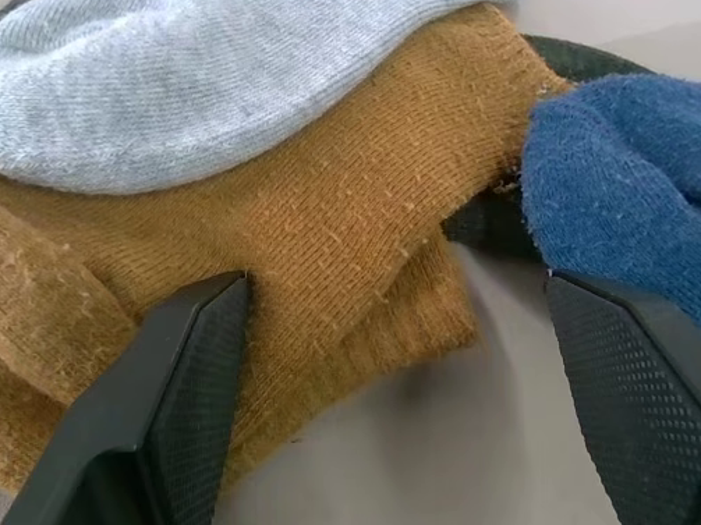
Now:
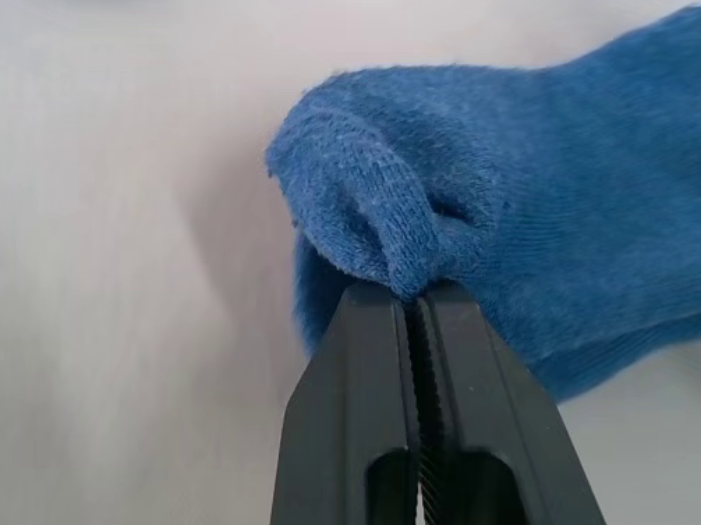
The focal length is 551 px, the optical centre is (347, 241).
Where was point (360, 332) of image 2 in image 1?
on the gripper
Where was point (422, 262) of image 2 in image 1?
moved
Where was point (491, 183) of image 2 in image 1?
moved
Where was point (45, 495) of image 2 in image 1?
out of view
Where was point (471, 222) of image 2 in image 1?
moved
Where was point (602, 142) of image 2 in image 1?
out of view
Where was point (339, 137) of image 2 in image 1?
moved
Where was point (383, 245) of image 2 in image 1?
moved
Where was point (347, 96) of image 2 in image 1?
moved
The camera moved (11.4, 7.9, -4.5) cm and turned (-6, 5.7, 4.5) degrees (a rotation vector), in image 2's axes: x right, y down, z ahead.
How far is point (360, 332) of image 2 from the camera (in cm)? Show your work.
Match in image 1: it moves with the camera, so can't triangulate
Depth ≈ 7.4 cm
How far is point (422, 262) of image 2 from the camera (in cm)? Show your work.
Match in image 1: it moved, so can't triangulate
Depth ≈ 8.8 cm
